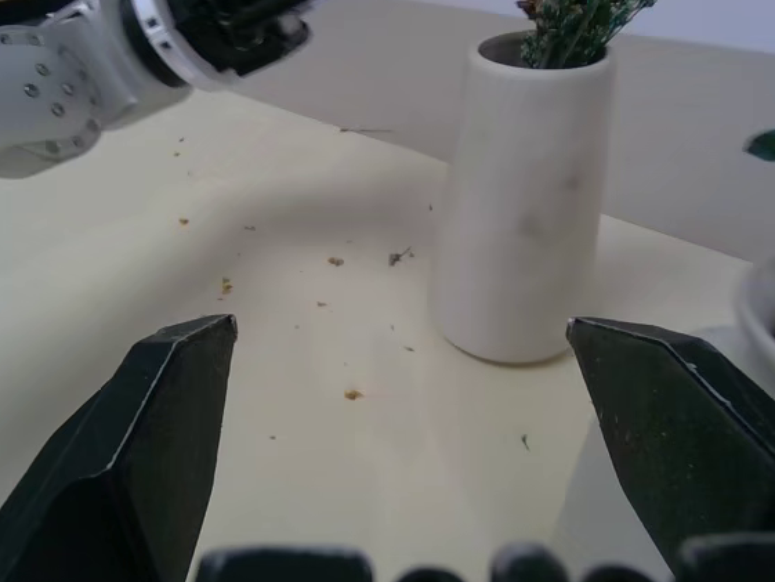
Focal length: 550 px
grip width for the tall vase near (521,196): 0.067 m.
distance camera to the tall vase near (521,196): 0.215 m.
